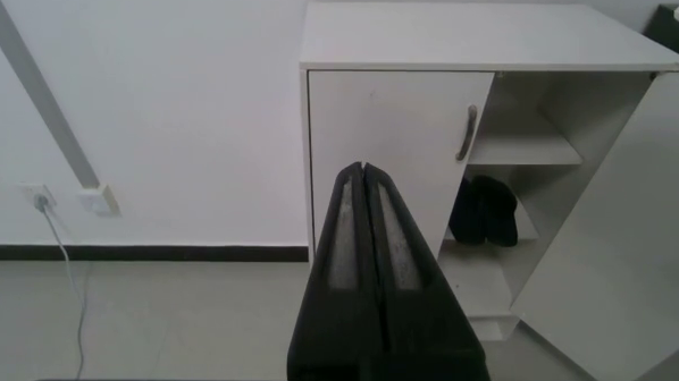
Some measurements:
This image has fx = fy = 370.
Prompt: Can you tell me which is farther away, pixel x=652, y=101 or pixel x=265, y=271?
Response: pixel x=265, y=271

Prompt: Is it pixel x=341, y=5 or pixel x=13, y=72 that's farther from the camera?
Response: pixel x=13, y=72

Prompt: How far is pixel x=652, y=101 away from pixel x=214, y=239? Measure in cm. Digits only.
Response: 96.0

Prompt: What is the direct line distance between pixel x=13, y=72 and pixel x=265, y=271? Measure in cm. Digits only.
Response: 71.5

